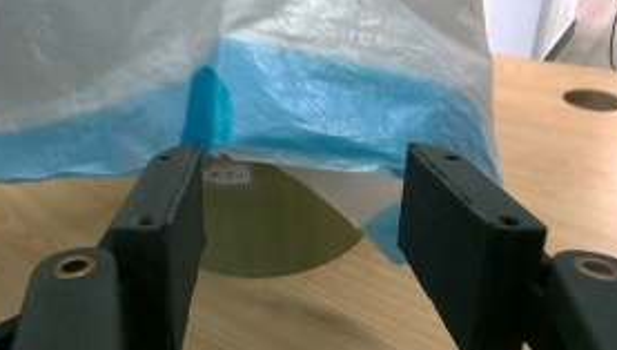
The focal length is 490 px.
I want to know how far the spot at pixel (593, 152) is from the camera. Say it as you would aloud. Four hundred five millimetres.
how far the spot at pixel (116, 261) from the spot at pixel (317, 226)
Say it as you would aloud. Two hundred twenty-two millimetres.
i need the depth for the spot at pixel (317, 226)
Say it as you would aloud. Two hundred eighty-six millimetres.
